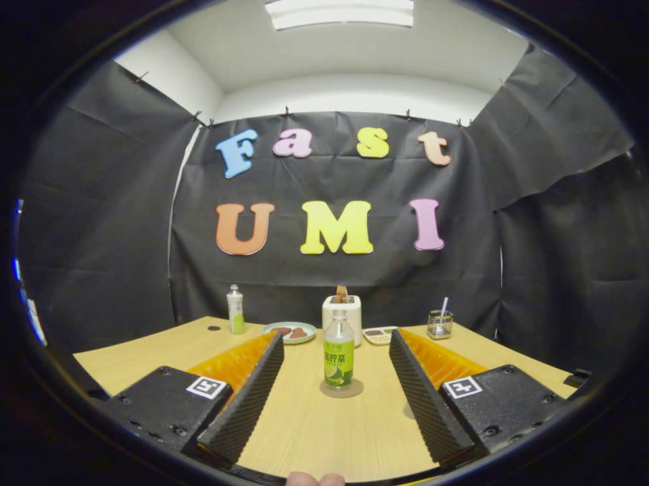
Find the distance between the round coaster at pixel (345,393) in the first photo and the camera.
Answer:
0.327 m.
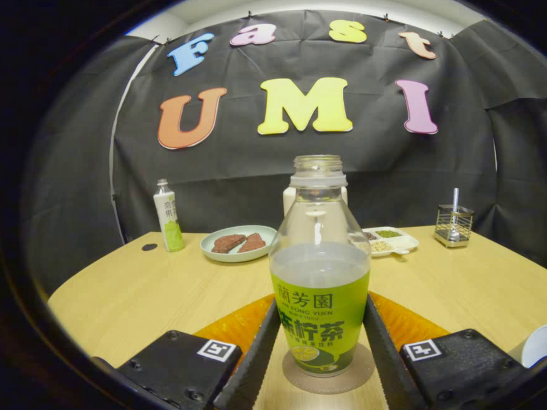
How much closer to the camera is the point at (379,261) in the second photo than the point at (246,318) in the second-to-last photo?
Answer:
0.581 m.
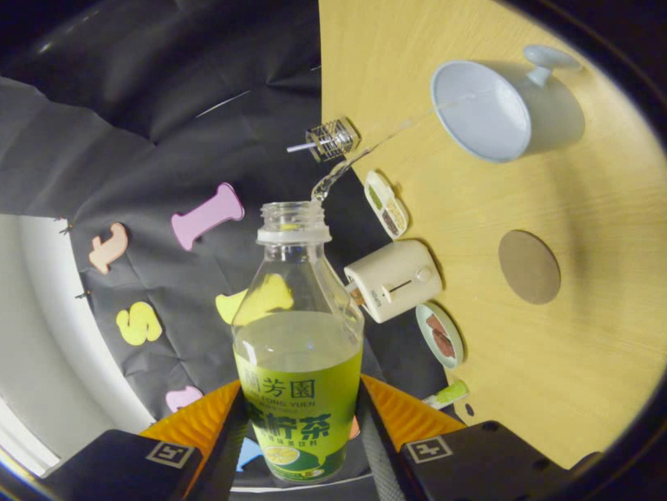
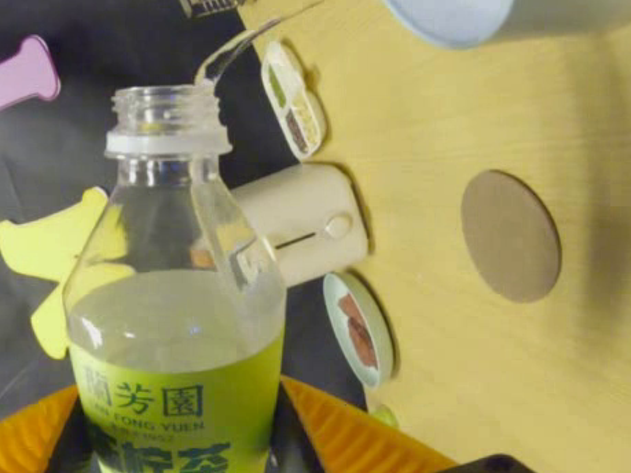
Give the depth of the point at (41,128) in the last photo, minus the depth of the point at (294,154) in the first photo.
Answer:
-0.392 m.
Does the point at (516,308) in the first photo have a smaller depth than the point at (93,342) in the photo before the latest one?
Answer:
Yes.
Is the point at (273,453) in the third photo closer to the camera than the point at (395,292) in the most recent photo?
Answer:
Yes.
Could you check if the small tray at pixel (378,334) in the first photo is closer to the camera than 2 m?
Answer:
Yes.
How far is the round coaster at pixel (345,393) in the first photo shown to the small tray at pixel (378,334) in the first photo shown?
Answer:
0.378 m.
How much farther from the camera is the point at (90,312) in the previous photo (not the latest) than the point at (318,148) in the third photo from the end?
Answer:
0.224 m.
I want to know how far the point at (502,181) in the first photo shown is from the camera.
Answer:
0.848 m.
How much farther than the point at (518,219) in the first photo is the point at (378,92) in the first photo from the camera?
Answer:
0.413 m.
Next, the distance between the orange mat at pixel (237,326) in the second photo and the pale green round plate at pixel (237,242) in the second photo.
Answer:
0.430 m.
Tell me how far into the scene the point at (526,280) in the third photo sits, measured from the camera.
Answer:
0.286 m.
